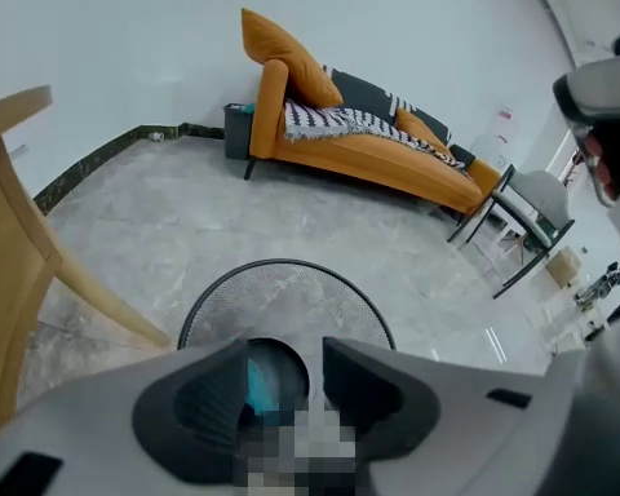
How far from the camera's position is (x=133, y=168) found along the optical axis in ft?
2.26

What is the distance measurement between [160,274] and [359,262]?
0.64 m

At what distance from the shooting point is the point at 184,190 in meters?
0.69

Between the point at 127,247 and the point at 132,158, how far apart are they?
2.378 ft

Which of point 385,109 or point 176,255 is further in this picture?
point 385,109

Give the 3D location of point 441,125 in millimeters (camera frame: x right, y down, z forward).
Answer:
(1134, -1018, 1353)

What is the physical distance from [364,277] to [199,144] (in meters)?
1.26

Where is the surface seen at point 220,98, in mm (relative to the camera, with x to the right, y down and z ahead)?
(-568, -999, 1012)

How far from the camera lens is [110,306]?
180mm

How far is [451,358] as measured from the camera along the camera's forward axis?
525mm

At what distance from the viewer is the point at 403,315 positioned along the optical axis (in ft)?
1.96

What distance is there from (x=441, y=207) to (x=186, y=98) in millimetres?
2167

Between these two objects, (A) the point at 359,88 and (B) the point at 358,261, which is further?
(A) the point at 359,88

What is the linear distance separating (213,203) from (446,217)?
1687mm

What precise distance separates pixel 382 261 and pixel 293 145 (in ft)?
1.96

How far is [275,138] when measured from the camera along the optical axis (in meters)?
0.73

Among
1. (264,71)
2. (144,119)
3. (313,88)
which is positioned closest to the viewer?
(264,71)

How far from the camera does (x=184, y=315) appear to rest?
37.8 centimetres

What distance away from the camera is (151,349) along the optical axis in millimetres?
307

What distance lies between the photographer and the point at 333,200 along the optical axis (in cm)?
98.7

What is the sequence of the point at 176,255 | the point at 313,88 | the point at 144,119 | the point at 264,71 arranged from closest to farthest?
the point at 176,255 → the point at 264,71 → the point at 313,88 → the point at 144,119

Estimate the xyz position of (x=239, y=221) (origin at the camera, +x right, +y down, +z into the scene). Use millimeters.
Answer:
(-250, -96, 660)
